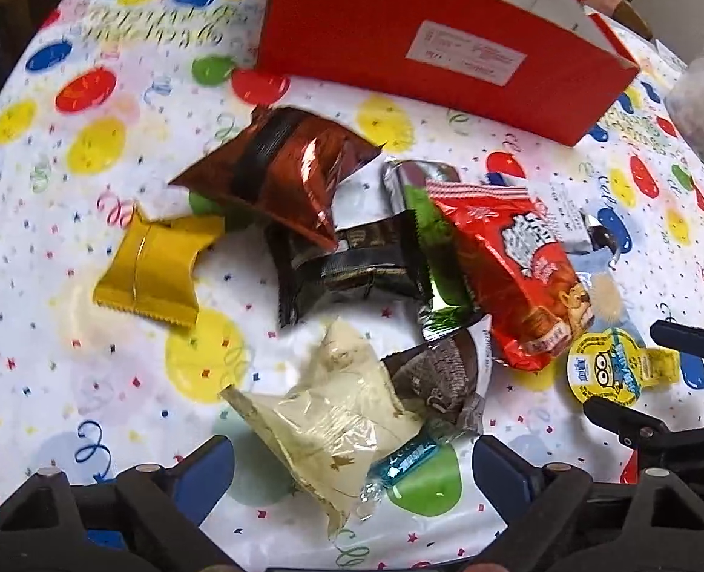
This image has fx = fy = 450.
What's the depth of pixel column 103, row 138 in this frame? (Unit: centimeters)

About 24.6 centimeters

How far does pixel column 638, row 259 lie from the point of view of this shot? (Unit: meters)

About 0.325 meters

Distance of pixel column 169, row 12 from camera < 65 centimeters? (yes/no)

Yes

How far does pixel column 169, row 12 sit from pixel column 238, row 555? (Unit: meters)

About 0.406 meters

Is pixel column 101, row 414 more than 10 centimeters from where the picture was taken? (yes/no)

Yes

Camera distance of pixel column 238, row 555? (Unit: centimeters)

About 16.5 centimeters

